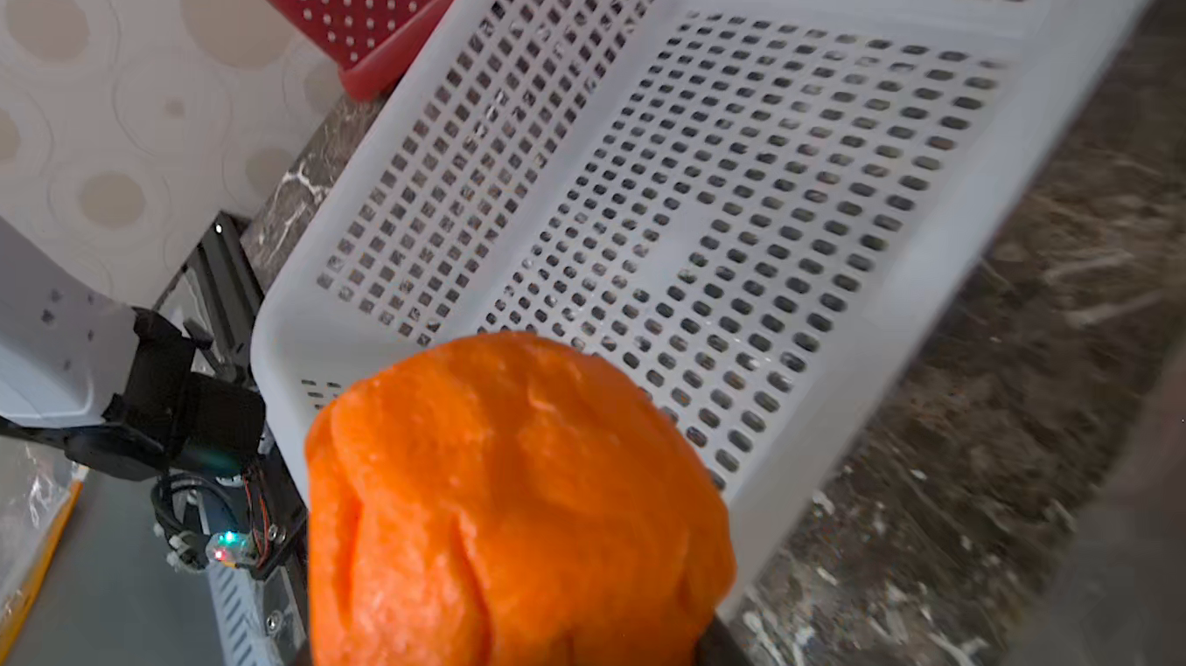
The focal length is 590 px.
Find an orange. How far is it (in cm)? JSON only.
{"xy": [516, 555], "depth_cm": 7.0}
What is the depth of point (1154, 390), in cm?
18.5
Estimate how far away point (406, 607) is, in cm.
6.9
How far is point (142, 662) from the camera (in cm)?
43.7
